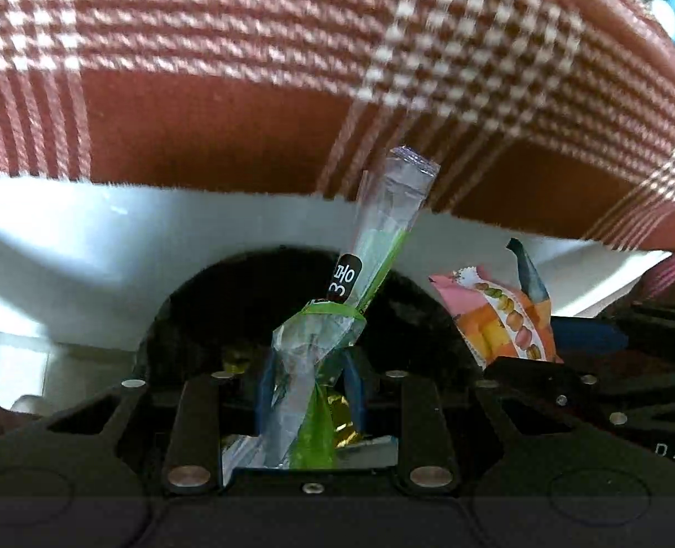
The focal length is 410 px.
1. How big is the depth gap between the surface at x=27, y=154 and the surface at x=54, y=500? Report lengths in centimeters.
11.3cm
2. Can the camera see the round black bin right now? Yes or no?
Yes
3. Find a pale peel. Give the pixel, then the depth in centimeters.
Not in this picture
